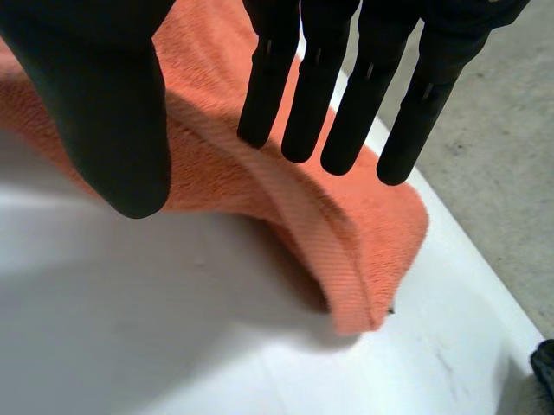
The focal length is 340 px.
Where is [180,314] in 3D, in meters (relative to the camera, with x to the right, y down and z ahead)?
(-0.036, 0.042, 0.130)

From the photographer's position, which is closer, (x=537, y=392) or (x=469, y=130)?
(x=537, y=392)

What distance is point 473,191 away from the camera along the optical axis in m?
0.57

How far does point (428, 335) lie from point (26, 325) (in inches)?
9.96

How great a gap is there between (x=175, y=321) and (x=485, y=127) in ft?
1.97

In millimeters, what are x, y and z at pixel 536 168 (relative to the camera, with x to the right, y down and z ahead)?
(401, -56, 516)

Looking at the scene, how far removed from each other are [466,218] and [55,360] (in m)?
0.62

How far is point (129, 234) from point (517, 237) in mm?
595

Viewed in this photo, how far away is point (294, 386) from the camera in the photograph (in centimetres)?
14.5

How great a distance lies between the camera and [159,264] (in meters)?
0.14

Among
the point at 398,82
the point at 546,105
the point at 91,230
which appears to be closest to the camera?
the point at 91,230

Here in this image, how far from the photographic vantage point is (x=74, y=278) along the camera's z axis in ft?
0.37

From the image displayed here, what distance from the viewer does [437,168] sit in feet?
1.98

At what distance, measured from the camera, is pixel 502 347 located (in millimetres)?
349

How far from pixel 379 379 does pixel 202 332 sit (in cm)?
11.1

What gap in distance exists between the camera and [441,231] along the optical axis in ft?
1.53

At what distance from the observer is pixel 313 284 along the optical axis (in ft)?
0.65

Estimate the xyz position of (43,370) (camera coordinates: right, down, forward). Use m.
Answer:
(-0.063, 0.045, 0.092)

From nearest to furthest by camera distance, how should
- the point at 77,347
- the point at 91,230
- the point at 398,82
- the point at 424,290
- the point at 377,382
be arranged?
1. the point at 77,347
2. the point at 91,230
3. the point at 377,382
4. the point at 424,290
5. the point at 398,82

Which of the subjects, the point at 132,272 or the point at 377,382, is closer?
the point at 132,272

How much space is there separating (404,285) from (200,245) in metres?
0.19

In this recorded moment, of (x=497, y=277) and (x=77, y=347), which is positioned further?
(x=497, y=277)

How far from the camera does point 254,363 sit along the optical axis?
0.456 feet
